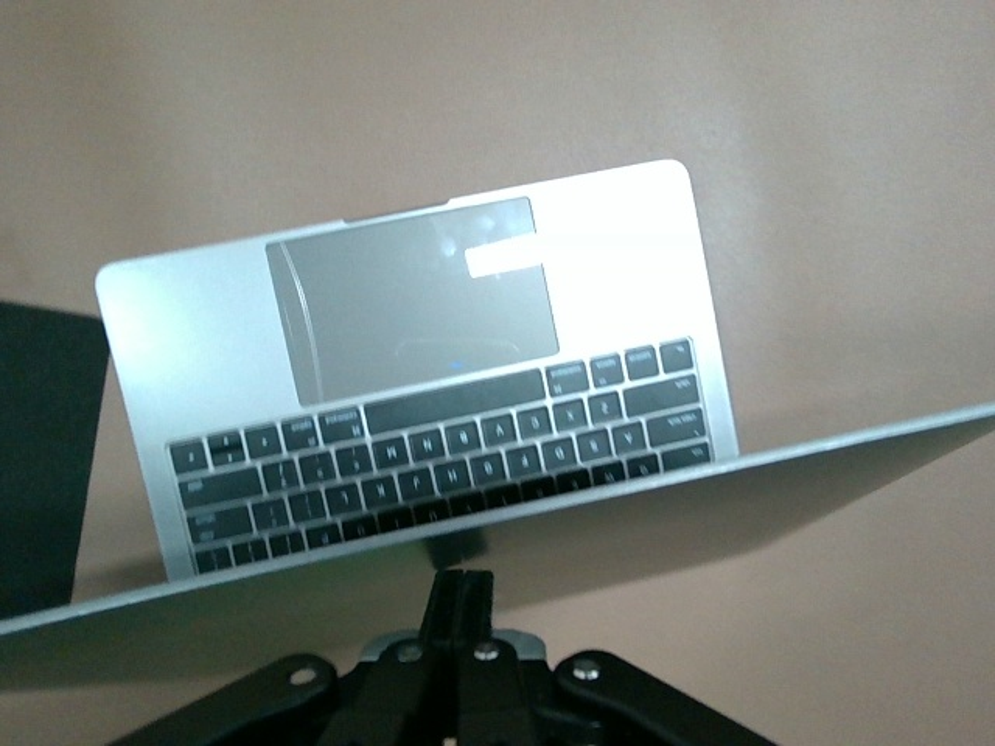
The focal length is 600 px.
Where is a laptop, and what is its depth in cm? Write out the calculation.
Position in the image: (347, 387)
Opposite edges: (132, 427), (714, 316)
Apparent size = sqrt((714 - 132)**2 + (427 - 316)**2) = 592 px
Actual size ~ 30.3 cm
Depth = focal length * actual size / apparent size = 600 * 30.3 / 592 = 30.7 cm
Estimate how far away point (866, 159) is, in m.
0.325
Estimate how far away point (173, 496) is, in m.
0.301
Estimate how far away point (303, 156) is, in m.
0.305
